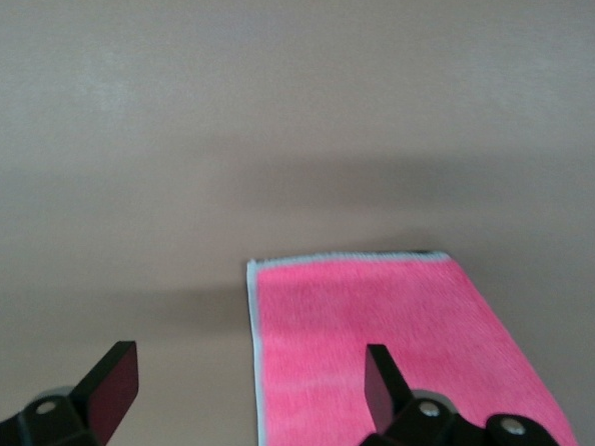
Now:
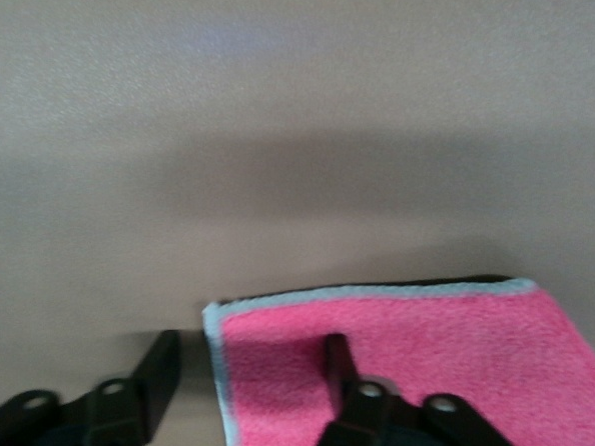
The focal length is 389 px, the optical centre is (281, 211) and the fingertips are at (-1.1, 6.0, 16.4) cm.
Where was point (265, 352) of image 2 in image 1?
[283, 295]
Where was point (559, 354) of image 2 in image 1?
[461, 299]
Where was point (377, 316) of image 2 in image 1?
[353, 274]
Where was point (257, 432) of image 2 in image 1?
[275, 347]
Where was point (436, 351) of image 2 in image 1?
[389, 297]
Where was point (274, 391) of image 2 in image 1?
[287, 319]
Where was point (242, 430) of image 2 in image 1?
[265, 346]
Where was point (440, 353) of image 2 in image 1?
[391, 299]
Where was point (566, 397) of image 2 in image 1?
[467, 328]
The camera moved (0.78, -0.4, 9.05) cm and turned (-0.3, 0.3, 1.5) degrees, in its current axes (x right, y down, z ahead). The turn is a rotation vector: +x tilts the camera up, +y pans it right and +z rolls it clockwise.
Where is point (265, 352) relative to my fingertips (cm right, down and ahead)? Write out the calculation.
Same point in image 1: (283, 295)
Lens distortion: small
With the camera's turn undone = (283, 295) rotated by (0.3, -0.3, -1.5) degrees = (283, 293)
Shift in y = 293 - 352 = -59 px
Pixels from centre = 293 - 211 = 82 px
Depth = (focal length × move down - pixels from centre × move ahead) / shift = (389 × (-0.4) - 82 × 9.05) / (-59) = (-155.6 - 742.1) / (-59) = -897.7 / (-59) = 15.2 cm
Right of the camera = (x - centre x) × depth / focal length = (265 - 281) × 15.2 / 389 = -0.6 cm
Down from the camera = (y - centre y) × depth / focal length = (352 - 211) × 15.2 / 389 = 5.5 cm
Offset = (right, down, depth) - fingertips = (-0.6, 5.5, 15.2) - (-1.1, 6.0, 16.4) = (0.5, -0.5, -1.2) cm
Between the fingers? yes
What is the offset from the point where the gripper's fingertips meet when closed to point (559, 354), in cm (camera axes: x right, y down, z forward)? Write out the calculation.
Same point in image 1: (461, 299)
Lens distortion: small
With the camera's turn undone = (461, 299) rotated by (0.3, -0.3, -1.5) degrees = (461, 292)
Shift in x = 461 - 559 = -98 px
Pixels from centre = 461 - 281 = 180 px
Depth = (focal length × move right - pixels from centre × move ahead) / shift = (389 × 0.78 - 180 × 9.05) / (-98) = (303.42 - 1629) / (-98) = -1325.58 / (-98) = 13.5 cm
Right of the camera ≈ 9.8 cm
Down from the camera ≈ 5.1 cm
Offset = (right, down, depth) - fingertips = (9.8, 5.1, 13.5) - (-1.1, 6.0, 16.4) = (10.9, -0.9, -2.9) cm
Between the fingers? no
